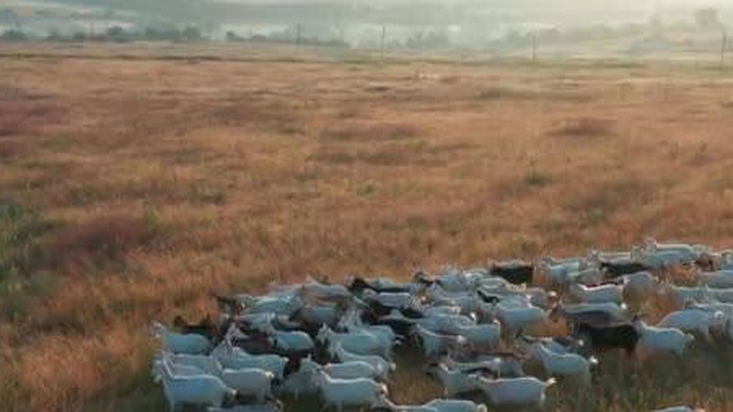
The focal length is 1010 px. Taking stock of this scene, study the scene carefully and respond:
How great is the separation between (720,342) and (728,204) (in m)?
9.71

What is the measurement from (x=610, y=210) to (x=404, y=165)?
8.21 m

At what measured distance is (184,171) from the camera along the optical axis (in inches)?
1038

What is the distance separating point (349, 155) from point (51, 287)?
15.3 metres

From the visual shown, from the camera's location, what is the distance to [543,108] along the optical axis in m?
47.4

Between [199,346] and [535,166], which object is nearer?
[199,346]

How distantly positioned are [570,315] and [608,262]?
8.97 feet

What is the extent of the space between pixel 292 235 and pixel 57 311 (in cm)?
542

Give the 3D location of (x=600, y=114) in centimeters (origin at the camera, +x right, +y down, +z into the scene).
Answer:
(993, -388, 4301)

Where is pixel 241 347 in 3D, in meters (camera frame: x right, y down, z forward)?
(-1.40, 1.59, 11.32)

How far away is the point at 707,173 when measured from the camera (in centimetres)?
2540

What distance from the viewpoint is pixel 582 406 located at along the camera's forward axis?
9.90 m

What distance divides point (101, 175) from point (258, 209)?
649 cm

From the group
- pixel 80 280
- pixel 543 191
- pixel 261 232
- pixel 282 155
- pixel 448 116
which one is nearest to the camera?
pixel 80 280

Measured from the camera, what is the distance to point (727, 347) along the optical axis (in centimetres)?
1171

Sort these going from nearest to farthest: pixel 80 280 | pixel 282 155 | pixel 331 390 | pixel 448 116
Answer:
1. pixel 331 390
2. pixel 80 280
3. pixel 282 155
4. pixel 448 116

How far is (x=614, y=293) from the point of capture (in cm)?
1319

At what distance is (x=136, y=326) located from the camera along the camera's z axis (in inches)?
524

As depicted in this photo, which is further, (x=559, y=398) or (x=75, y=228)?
(x=75, y=228)

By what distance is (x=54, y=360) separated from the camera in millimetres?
11530

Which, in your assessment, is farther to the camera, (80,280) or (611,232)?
(611,232)

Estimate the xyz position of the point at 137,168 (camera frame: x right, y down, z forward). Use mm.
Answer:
(-6091, -996, 26947)

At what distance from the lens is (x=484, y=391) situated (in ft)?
32.9
